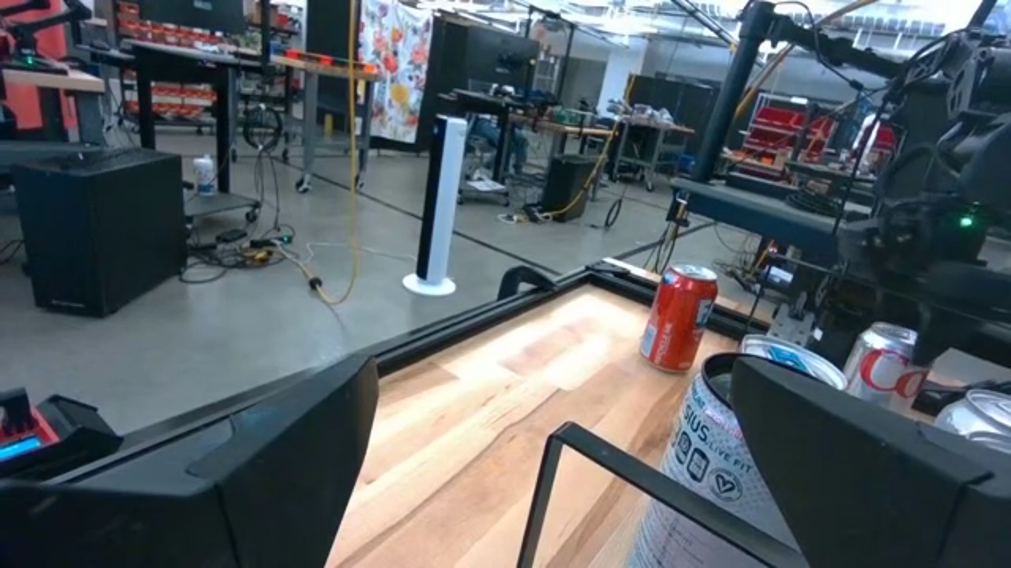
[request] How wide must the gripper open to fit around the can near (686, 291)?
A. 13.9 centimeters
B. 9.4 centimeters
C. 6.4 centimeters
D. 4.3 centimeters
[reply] C
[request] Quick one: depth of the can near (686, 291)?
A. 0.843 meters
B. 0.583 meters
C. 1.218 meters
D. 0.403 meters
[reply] B
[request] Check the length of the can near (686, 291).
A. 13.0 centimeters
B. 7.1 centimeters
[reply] A
